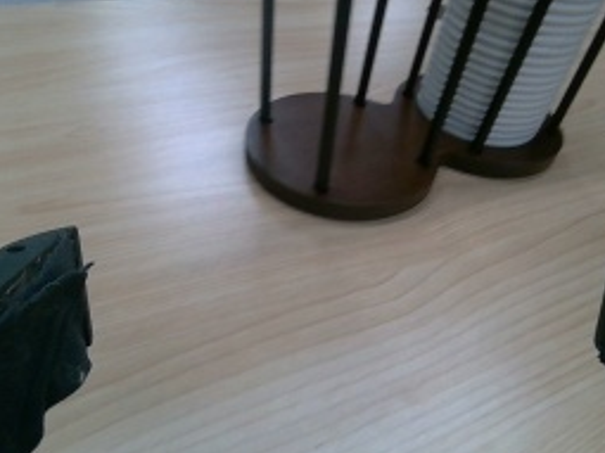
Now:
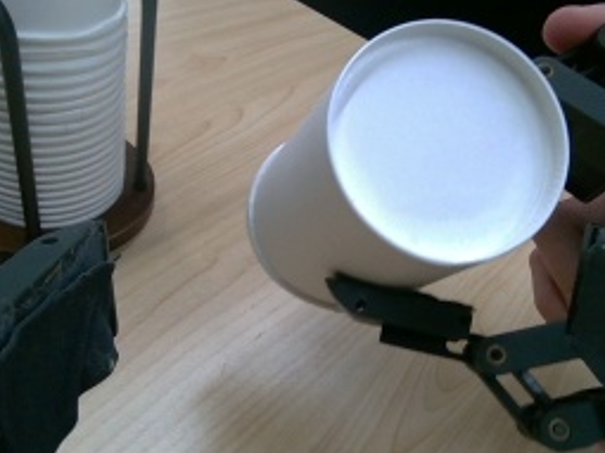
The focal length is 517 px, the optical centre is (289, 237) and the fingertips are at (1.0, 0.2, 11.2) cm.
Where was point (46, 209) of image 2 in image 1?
[493, 127]
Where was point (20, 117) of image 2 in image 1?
[528, 36]
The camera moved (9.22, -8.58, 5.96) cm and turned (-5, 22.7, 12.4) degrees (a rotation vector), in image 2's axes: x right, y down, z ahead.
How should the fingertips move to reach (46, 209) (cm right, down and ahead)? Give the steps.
Same point in image 1: (493, 127)
Lens distortion: small
Corrected for the turn = (493, 127) rotated by (5, -22.7, -12.4) degrees = (251, 69)
Shift in x = 251 - 46 = 205 px
Pixels from centre = 251 - 289 = -38 px
Depth = (focal length * move right - pixels from centre * move ahead) / shift = (517 * 9.22 - (-38) * 5.96) / 205 = (4766.74 - (-226.48)) / 205 = 4993.22 / 205 = 24.4 cm
Right of the camera = (x - centre x) * depth / focal length = (46 - 289) * 24.4 / 517 = -11.5 cm
Down from the camera = (y - centre y) * depth / focal length = (209 - 237) * 24.4 / 517 = -1.3 cm
From the fingertips = (right, down, depth) - fingertips = (-11.5, -1.3, 24.4) - (1.0, 0.2, 11.2) = (-12.5, -1.5, 13.2) cm
Would the fingertips close on that exact spot? no
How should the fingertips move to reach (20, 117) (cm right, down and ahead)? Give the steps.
Same point in image 1: (528, 36)
Lens distortion: small
Corrected for the turn = (528, 36) rotated by (5, -22.7, -12.4) degrees = (264, -23)
Shift in x = 264 - 20 = 244 px
Pixels from centre = 264 - 289 = -25 px
Depth = (focal length * move right - pixels from centre * move ahead) / shift = (517 * 9.22 - (-25) * 5.96) / 244 = (4766.74 - (-149)) / 244 = 4915.74 / 244 = 20.1 cm
Right of the camera = (x - centre x) * depth / focal length = (20 - 289) * 20.1 / 517 = -10.5 cm
Down from the camera = (y - centre y) * depth / focal length = (117 - 237) * 20.1 / 517 = -4.7 cm
From the fingertips = (right, down, depth) - fingertips = (-10.5, -4.7, 20.1) - (1.0, 0.2, 11.2) = (-11.5, -4.9, 8.9) cm
Would the fingertips close on that exact spot? no
